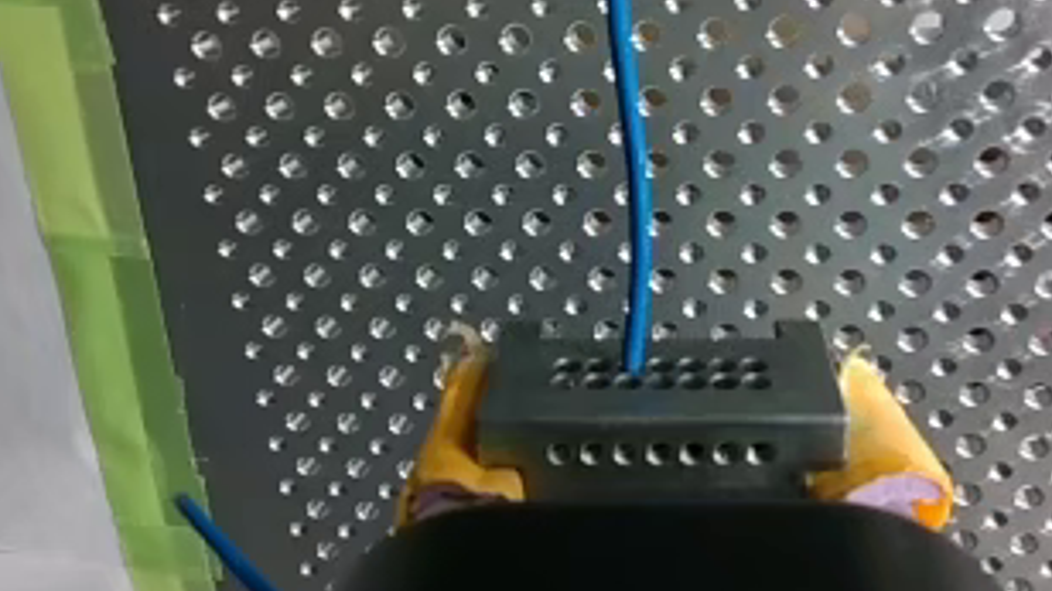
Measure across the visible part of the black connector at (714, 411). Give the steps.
Physical span ≈ 4.2 cm
Edges: (476, 411), (845, 411)
Span in the image = 845 - 476 = 369 px
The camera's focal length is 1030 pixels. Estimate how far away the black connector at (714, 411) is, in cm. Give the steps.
Depth = focal length * physical span / span in the image = 1030 * 4.2 / 369 = 11.7 cm
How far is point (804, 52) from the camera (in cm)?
29.9
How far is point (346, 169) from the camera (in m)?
0.338
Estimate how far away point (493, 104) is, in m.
0.319
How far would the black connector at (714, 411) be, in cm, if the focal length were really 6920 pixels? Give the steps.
Depth = focal length * physical span / span in the image = 6920 * 4.2 / 369 = 78.8 cm
